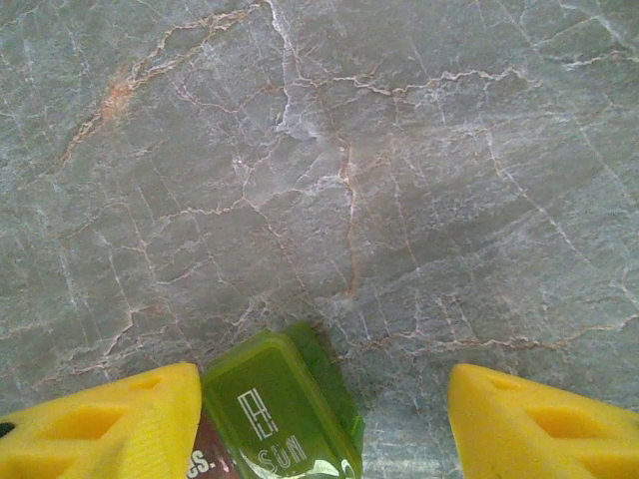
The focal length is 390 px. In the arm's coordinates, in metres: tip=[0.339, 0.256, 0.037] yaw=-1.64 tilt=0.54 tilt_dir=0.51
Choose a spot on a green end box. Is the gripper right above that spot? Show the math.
Green end box: at (276, 398)
Where the gripper would land: (345, 358)
Error right in the image ≈ -0.014 m
Error up in the image ≈ -0.006 m
Image right, in the arm's axes = (cos(yaw), sin(yaw)) = (cos(-1.64), sin(-1.64)) = (-0.069, -0.998)
Image up, in the arm's axes = (-sin(yaw), cos(yaw)) = (0.998, -0.069)
Move = error right * image right + error up * image up = -0.014 * (-0.069, -0.998) + (-0.006) * (0.998, -0.069) = (-0.005, 0.014) m
Target = tip + move = (0.339, 0.256) + (-0.005, 0.014) = (0.334, 0.270) m
Distance to move = sqrt((-0.005)^2 + 0.014^2) = 0.015 m
Lined up (within 0.02 m)? 0.015 < 0.02, so yes
